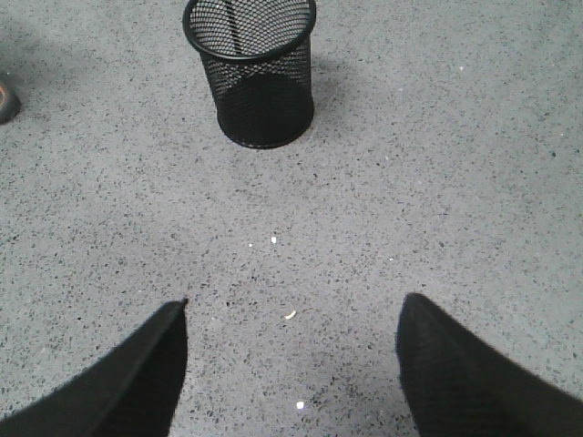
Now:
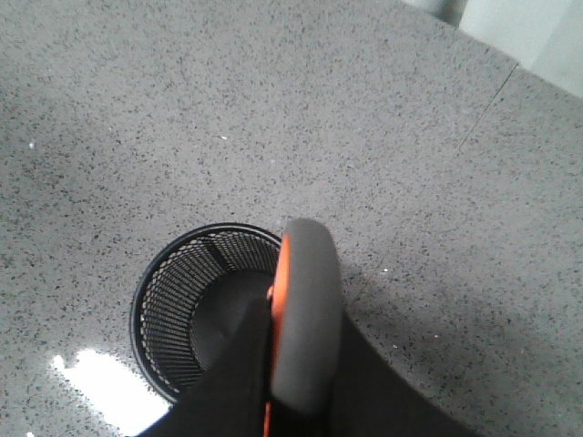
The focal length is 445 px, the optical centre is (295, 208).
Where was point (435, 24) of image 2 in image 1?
out of view
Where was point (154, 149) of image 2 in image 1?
[164, 23]
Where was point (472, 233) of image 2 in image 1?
[421, 27]
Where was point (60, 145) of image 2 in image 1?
[89, 33]
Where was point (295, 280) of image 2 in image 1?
moved
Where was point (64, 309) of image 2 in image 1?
[114, 126]
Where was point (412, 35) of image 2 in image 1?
out of view
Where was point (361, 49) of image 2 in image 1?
out of view
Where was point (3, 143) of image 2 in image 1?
[42, 39]
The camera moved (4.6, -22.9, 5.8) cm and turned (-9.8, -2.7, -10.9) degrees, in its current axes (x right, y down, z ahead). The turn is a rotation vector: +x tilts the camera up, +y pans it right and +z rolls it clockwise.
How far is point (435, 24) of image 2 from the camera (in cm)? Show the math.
In image 1: out of view, so can't triangulate
Estimated depth ≈ 38.8 cm
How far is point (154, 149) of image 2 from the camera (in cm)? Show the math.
In image 1: (164, 23)
Lens distortion: small
Without the rotation = (164, 23) rotated by (9.8, 2.7, 10.9) degrees = (223, -93)
Parallax in y = -93 − 149 = -242 px
Pixels from centre = -93 − 208 = -301 px
Depth = (focal length × move down − pixels from centre × move ahead) / parallax = (445 × (-22.9) − (-301) × 5.8) / (-242) = (-10190.5 − (-1745.8)) / (-242) = -8444.7 / (-242) = 34.9 cm
